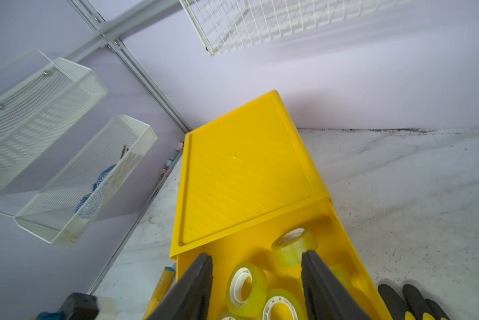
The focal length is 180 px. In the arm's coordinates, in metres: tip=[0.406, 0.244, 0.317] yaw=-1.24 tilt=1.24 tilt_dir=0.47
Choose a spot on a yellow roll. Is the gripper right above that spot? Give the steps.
Yellow roll: pixel (278, 295)
Where the gripper would land: (323, 315)
Error right in the image ≈ -0.024 m
Error up in the image ≈ 0.003 m
Image right, in the arm's axes = (cos(yaw), sin(yaw)) = (cos(-1.24), sin(-1.24)) = (0.325, -0.946)
Image up, in the arm's axes = (-sin(yaw), cos(yaw)) = (0.946, 0.325)
Move = error right × image right + error up × image up = -0.024 × (0.325, -0.946) + 0.003 × (0.946, 0.325) = (-0.005, 0.024) m
Target = tip + move = (0.406, 0.244) + (-0.005, 0.024) = (0.401, 0.268) m
Length of the move = √((-0.005)² + 0.024²) = 0.025 m
Lined up (within 0.02 m)? 0.025 ≥ 0.02, so no
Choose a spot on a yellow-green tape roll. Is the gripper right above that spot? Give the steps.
Yellow-green tape roll: pixel (248, 308)
Where the gripper would land: (323, 315)
Error right in the image ≈ -0.055 m
Error up in the image ≈ -0.006 m (as if seen from straight overhead; perspective puts the point's pixel above the landing spot)
Image right, in the arm's axes = (cos(yaw), sin(yaw)) = (cos(-1.24), sin(-1.24)) = (0.325, -0.946)
Image up, in the arm's axes = (-sin(yaw), cos(yaw)) = (0.946, 0.325)
Move = error right × image right + error up × image up = -0.055 × (0.325, -0.946) + (-0.006) × (0.946, 0.325) = (-0.024, 0.050) m
Target = tip + move = (0.406, 0.244) + (-0.024, 0.050) = (0.382, 0.294) m
Length of the move = √((-0.024)² + 0.050²) = 0.055 m
Lined up (within 0.02 m)? 0.055 ≥ 0.02, so no
